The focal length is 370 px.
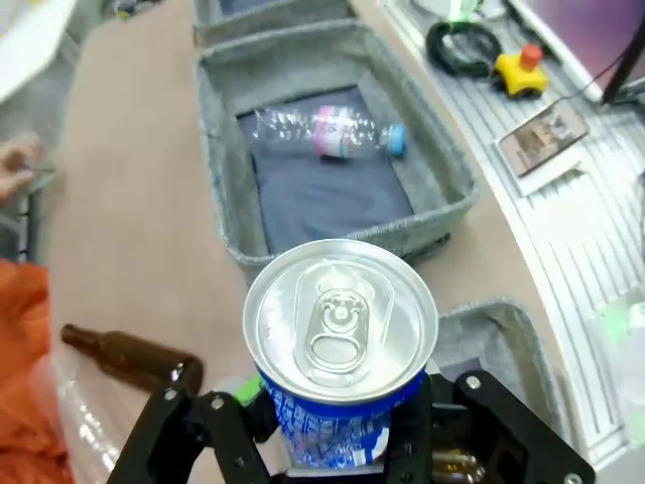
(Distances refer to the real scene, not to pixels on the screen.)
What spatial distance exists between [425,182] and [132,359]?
358mm

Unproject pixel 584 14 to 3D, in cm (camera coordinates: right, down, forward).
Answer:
(55.7, -49.7, 51.4)

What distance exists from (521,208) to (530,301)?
23.1 centimetres

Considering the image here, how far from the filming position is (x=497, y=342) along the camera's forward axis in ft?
1.05

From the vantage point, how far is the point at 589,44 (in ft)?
1.65

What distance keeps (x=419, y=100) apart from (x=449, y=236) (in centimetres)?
14.6

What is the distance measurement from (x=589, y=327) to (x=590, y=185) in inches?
9.55

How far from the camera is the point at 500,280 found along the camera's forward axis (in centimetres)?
35.3

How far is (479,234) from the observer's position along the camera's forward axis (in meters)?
0.37

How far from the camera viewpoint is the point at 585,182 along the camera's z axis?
1.657 ft

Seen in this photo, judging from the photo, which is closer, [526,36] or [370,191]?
[370,191]

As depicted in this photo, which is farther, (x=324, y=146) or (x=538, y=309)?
(x=324, y=146)

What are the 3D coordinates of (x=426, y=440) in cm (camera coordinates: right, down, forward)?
(2.6, 4.9, 8.1)

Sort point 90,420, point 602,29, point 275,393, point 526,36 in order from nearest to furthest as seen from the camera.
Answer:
point 275,393 → point 90,420 → point 602,29 → point 526,36

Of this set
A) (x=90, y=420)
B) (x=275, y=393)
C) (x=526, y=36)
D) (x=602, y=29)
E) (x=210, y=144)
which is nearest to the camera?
(x=275, y=393)

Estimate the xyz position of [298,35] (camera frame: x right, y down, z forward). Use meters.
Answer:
(-0.030, -0.257, 0.392)

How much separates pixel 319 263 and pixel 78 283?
0.46 meters

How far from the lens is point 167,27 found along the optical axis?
1.904 ft

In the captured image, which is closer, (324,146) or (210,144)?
(210,144)

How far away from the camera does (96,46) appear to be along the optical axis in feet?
2.02

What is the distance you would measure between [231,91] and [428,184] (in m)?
0.27

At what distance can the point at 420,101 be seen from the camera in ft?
1.16

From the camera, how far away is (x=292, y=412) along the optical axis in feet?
0.32
